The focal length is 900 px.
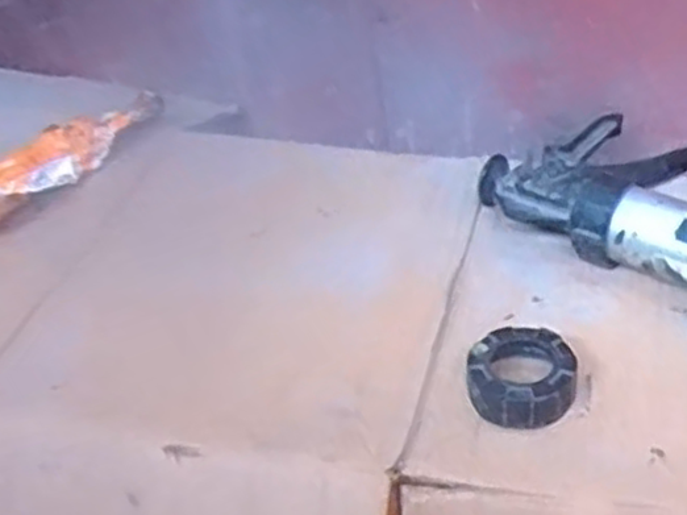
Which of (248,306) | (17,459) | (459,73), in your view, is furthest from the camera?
(459,73)

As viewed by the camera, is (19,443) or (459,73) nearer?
(19,443)

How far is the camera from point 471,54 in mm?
815

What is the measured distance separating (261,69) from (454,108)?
18.4cm

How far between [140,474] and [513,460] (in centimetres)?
21.6

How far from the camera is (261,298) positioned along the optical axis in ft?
2.082

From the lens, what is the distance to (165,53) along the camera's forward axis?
0.909m

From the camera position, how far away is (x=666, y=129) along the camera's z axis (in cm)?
78.1

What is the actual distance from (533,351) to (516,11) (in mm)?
353

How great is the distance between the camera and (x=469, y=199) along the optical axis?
0.691 m

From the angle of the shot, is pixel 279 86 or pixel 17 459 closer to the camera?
pixel 17 459

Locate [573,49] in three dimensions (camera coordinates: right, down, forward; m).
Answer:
(0.200, -0.179, 0.781)

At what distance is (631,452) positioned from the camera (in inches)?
19.20

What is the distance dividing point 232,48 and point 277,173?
197mm

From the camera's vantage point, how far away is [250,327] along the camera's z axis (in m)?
0.610

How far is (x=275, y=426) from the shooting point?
543 millimetres

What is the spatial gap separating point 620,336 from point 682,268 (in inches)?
2.39

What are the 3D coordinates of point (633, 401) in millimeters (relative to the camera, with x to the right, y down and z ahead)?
(176, 86, 520)

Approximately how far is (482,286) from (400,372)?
101 millimetres

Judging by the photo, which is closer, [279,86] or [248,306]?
[248,306]

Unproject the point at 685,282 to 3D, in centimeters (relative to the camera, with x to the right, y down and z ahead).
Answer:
(22.8, 1.5, 57.4)

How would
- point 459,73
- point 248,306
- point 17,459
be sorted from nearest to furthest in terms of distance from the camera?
point 17,459
point 248,306
point 459,73

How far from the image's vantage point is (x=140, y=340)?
612 mm
